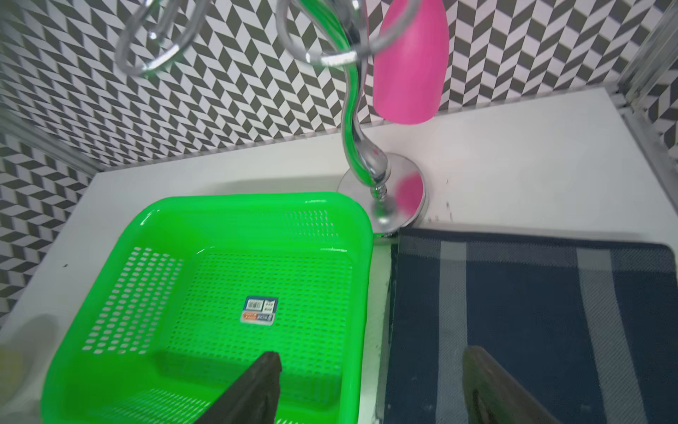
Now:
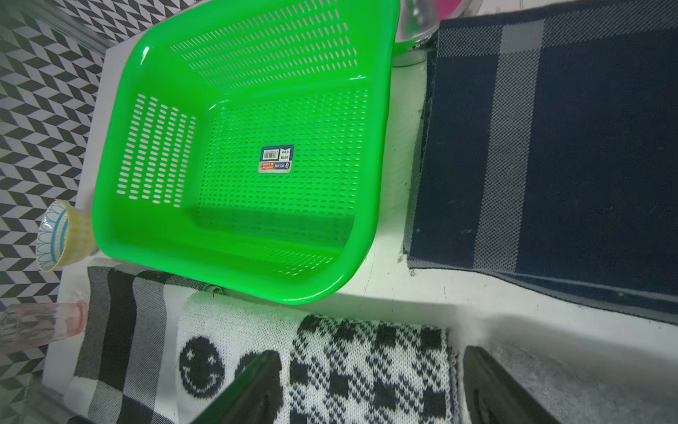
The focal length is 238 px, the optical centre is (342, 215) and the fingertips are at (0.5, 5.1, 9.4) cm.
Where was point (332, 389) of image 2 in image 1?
out of view
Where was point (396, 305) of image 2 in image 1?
out of view
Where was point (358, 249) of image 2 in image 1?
out of view
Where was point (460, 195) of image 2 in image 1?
[421, 372]
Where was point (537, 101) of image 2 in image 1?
[468, 298]
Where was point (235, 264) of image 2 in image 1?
out of view
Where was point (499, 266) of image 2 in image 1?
out of view
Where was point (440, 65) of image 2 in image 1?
[400, 258]
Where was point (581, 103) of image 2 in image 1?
[496, 306]
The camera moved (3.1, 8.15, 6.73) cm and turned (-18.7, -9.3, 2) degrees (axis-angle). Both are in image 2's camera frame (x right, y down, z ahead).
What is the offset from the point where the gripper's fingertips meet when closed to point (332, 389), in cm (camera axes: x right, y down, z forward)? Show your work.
Match in image 1: out of view, so can't triangulate
Estimated depth ≈ 21.3 cm
Right of the camera ≈ -0.8 cm
Down from the camera ≈ 14.6 cm
From the fingertips = (right, down, depth) - fingertips = (-0.8, 14.6, 21.3) - (0.5, 5.1, 9.4) = (-1.3, 9.5, 11.9) cm
If I closed now, would that point be between the fingertips? no
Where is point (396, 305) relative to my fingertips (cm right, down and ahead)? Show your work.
Match in image 1: out of view, so can't triangulate
Estimated depth ≈ 23.4 cm
Right of the camera ≈ 5.3 cm
Down from the camera ≈ 8.3 cm
From the fingertips = (right, down, depth) - fingertips = (5.3, 8.3, 23.4) - (0.5, 5.1, 9.4) = (4.8, 3.2, 14.0) cm
If I closed now, would that point be between the fingertips? no
